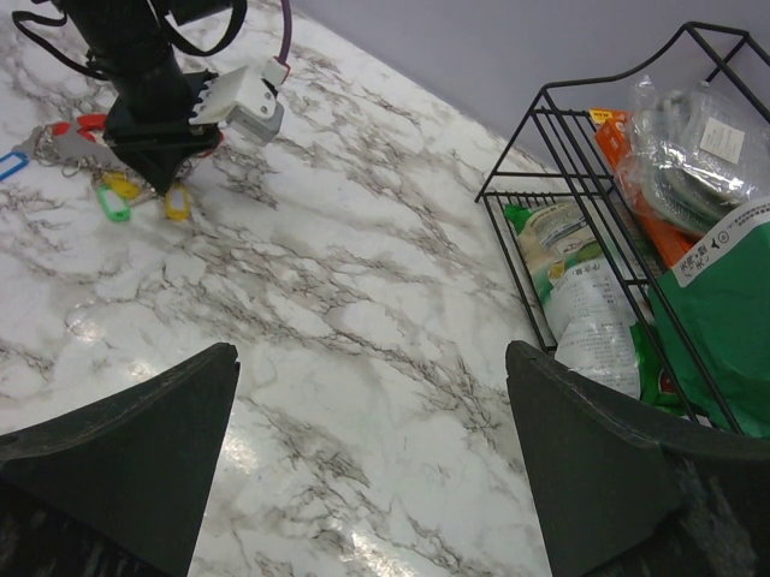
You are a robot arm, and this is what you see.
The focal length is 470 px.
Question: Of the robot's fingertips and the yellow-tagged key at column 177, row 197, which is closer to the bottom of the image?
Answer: The robot's fingertips are nearer the bottom of the image than the yellow-tagged key at column 177, row 197.

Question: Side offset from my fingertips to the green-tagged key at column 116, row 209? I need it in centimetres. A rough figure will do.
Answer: Roughly 27cm to the left.

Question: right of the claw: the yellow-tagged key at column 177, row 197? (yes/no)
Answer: No

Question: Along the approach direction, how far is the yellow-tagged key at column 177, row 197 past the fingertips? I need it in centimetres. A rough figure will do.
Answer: About 33cm along the axis.

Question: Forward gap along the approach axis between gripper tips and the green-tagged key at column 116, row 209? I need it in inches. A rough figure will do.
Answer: The green-tagged key at column 116, row 209 is 12in ahead.

